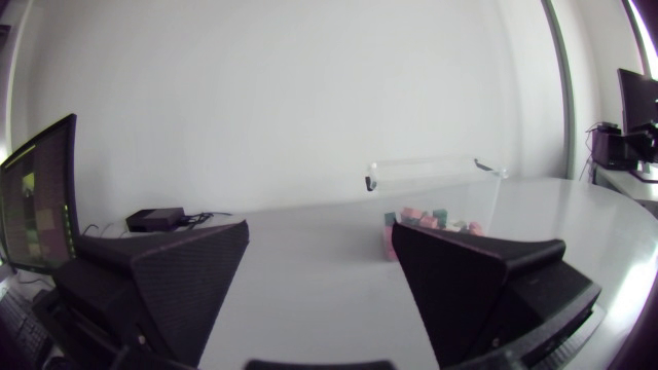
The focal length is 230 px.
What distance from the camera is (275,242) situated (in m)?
0.583

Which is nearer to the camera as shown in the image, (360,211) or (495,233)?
(495,233)

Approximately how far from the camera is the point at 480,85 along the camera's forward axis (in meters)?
0.748

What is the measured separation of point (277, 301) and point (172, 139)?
72.4 centimetres

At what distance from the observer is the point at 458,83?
2.451ft

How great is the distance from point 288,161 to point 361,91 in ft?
1.131

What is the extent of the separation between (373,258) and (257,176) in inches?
19.73

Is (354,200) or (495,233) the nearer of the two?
(495,233)

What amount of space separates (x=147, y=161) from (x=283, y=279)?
76.9 centimetres

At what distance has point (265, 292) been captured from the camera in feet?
1.255

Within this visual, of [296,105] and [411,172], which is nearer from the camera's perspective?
[411,172]

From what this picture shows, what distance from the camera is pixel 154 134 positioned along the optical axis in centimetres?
75.6

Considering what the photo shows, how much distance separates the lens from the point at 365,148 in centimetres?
78.8

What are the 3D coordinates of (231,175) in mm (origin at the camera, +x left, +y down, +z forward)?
(313, 27, 794)

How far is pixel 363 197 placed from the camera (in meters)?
0.820

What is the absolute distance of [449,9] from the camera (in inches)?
27.02

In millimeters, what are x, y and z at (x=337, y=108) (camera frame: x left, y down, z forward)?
(-62, -198, 761)

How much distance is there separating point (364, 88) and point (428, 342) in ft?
2.392

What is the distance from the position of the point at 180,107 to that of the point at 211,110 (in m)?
0.138

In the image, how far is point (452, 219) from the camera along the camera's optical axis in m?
0.390

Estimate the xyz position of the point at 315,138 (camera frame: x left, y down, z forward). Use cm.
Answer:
(1.4, -9.9, 77.8)
